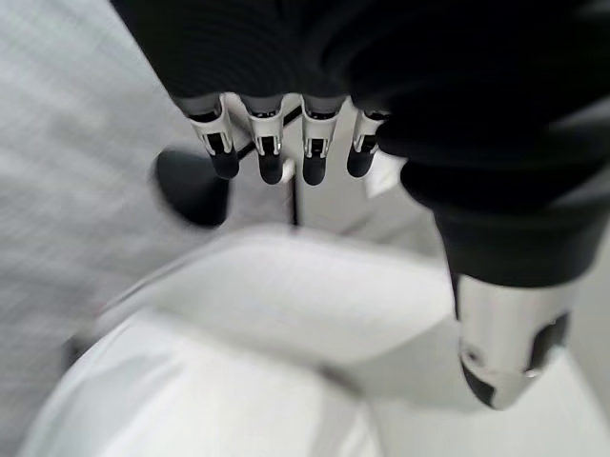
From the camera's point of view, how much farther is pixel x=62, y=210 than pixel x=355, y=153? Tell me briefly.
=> 38.2 cm more distance.
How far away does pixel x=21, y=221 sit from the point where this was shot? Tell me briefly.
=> 51.2 cm, roughly.
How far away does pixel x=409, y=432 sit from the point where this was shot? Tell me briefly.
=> About 49.3 cm from the camera.
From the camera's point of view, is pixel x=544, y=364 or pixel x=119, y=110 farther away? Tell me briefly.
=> The more distant is pixel x=119, y=110.
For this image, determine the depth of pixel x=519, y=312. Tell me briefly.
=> Its depth is about 6.7 cm.
